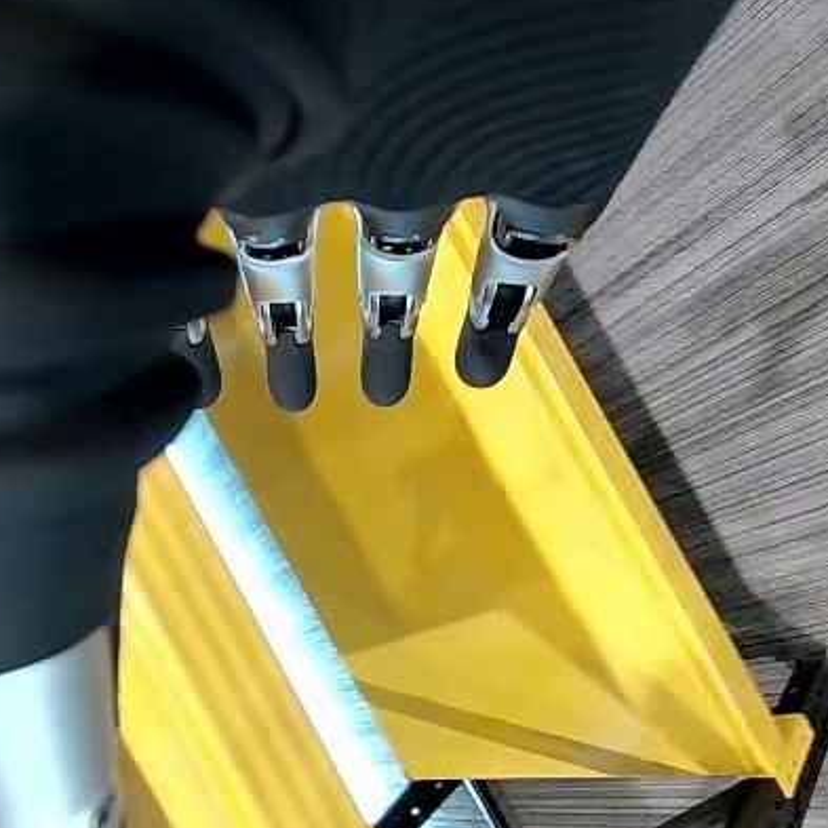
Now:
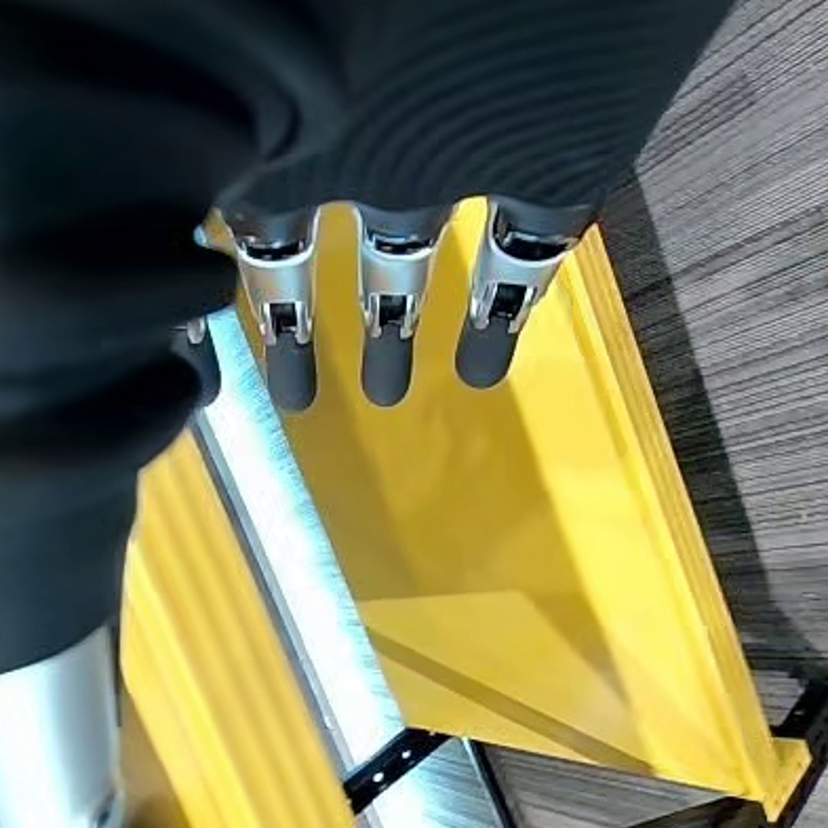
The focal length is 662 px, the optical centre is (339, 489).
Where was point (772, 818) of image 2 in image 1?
[788, 794]
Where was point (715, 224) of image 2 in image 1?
[620, 243]
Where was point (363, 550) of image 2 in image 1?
[343, 600]
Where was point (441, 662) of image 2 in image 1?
[436, 701]
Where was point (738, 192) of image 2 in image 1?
[635, 212]
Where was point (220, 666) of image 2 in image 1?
[209, 661]
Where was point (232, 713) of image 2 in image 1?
[227, 708]
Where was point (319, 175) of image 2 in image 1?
on the gripper
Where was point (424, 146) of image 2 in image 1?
on the gripper
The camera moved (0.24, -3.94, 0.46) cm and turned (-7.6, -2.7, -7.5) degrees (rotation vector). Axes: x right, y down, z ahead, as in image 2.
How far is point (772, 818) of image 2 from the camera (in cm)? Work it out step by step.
Match in image 1: (788, 794)
Lens distortion: small
Without the rotation = (788, 794) rotated by (7.6, 2.7, 7.5) degrees = (770, 756)
Disparity in y = 756 - 818 = -62 px
Pixels from centre = 756 - 489 = 267 px
Depth = (focal length × move down - pixels from centre × move ahead) / disparity = (662 × (-3.94) - 267 × 0.46) / (-62) = (-2608.28 - 122.82) / (-62) = -2731.1 / (-62) = 44.0 cm
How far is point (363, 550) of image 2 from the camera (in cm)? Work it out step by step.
Match in image 1: (343, 600)
Lens distortion: small
Without the rotation = (343, 600) rotated by (7.6, 2.7, 7.5) degrees = (365, 513)
Disparity in y = 513 - 550 = -37 px
Pixels from centre = 513 - 489 = 24 px
Depth = (focal length × move down - pixels from centre × move ahead) / disparity = (662 × (-3.94) - 24 × 0.46) / (-37) = (-2608.28 - 11.04) / (-37) = -2619.32 / (-37) = 70.8 cm
